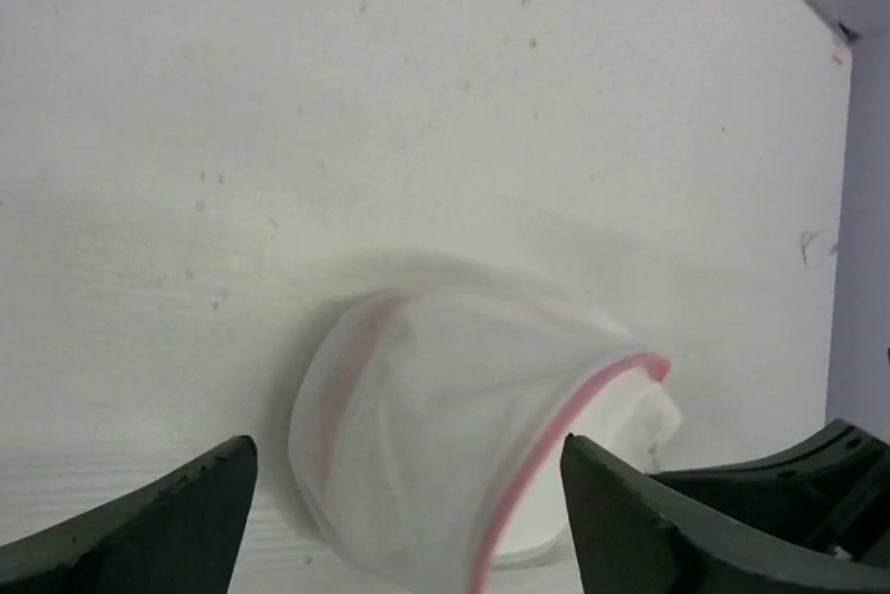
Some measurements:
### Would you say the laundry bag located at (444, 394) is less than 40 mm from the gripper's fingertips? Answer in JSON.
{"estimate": false}

